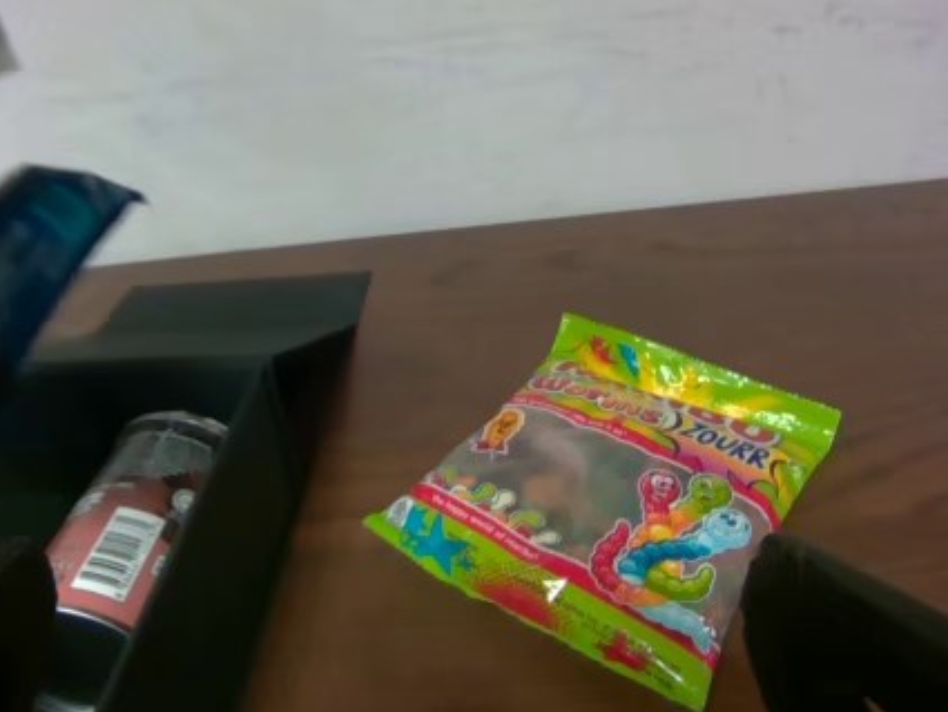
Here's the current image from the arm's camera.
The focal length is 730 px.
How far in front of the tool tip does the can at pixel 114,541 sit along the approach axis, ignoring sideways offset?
around 13.6 cm

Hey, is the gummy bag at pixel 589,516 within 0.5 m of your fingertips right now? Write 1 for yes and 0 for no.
1

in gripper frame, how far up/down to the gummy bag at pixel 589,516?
11.7 cm down

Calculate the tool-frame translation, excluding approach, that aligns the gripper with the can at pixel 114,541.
10.1 cm to the left / 11.1 cm down

